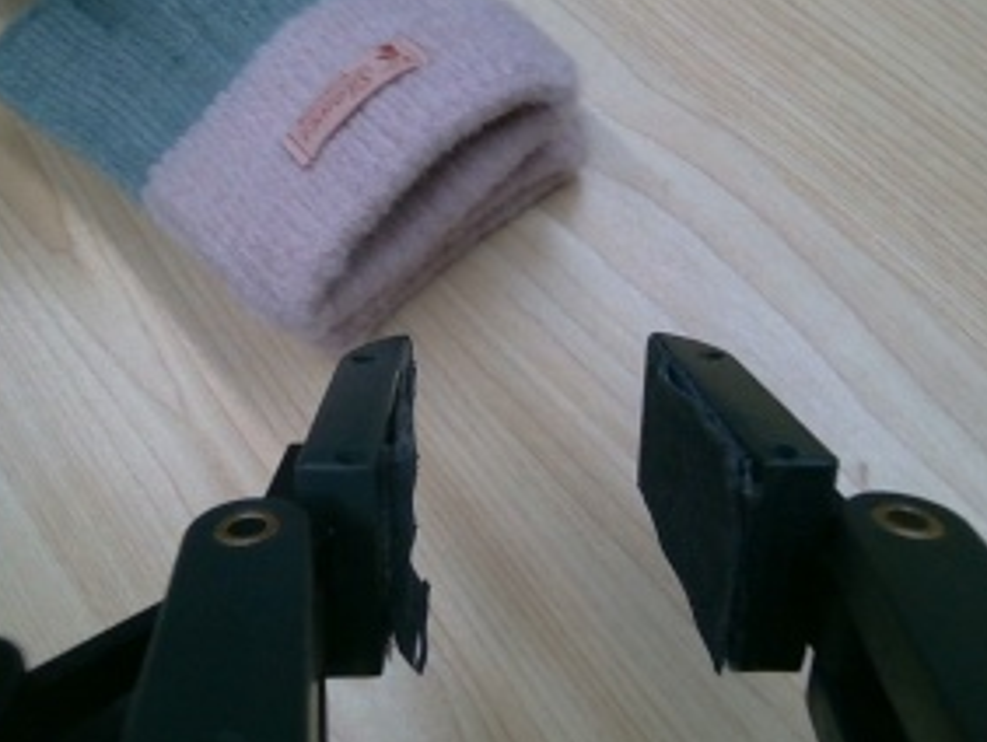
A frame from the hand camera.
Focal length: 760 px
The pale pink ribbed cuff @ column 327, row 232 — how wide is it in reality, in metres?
0.079 metres
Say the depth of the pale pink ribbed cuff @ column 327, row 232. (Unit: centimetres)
14.3 centimetres
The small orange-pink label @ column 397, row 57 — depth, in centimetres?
14.7 centimetres
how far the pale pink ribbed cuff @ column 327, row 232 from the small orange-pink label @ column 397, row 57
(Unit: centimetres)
3.7 centimetres
